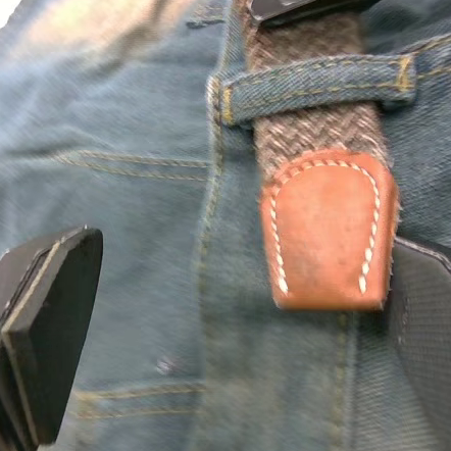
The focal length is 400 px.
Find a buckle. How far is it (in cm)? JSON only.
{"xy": [274, 4], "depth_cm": 11.0}
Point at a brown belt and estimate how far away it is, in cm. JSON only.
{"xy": [330, 200], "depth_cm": 8.5}
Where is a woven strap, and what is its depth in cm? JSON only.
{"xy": [284, 135], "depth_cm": 9.8}
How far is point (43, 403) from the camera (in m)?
0.060
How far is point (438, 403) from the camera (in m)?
0.066
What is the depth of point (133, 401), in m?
0.109
